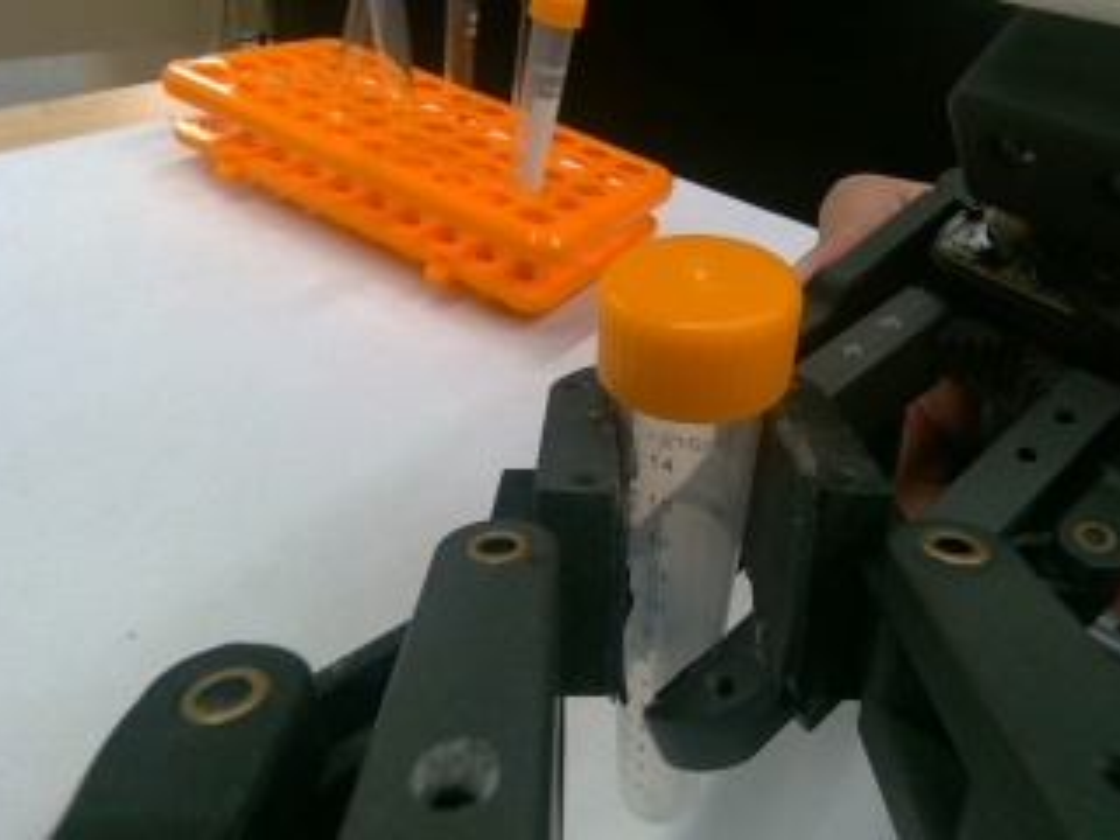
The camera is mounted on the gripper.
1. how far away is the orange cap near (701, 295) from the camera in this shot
It's roughly 8.4 centimetres from the lens.
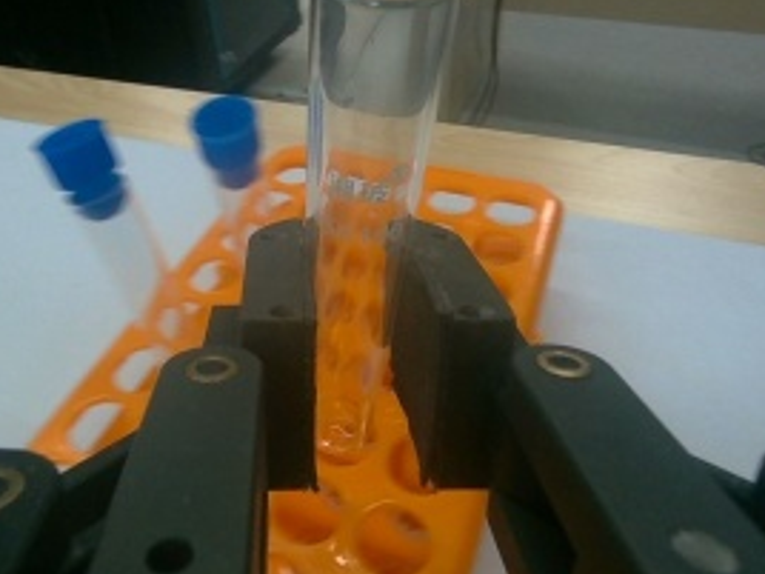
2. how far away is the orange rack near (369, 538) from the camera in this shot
It's roughly 15.0 centimetres from the lens.
